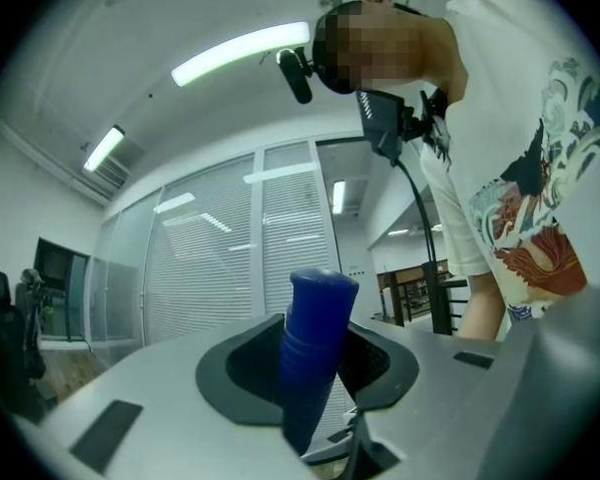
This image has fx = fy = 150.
Input: Hey, which is nearer the camera, pixel x=271, y=179 or pixel x=373, y=287? Tell me briefly.
Output: The closer one is pixel x=271, y=179.
Input: For this photo, is pixel x=329, y=165 or pixel x=300, y=137 closer to the camera? Tell me briefly.
Output: Pretty sure it's pixel x=300, y=137.
Input: Distance from pixel x=345, y=250 to pixel x=300, y=137? Tell me briefly.
Output: ~3.59m
Input: Of the two, pixel x=363, y=213 and pixel x=303, y=150, which is closest to the camera? Tell me briefly.
Output: The nearer one is pixel x=303, y=150.
Input: Give the depth of pixel x=345, y=250 relative to the camera. Tell me briefly.
Output: It's about 4.26m away.
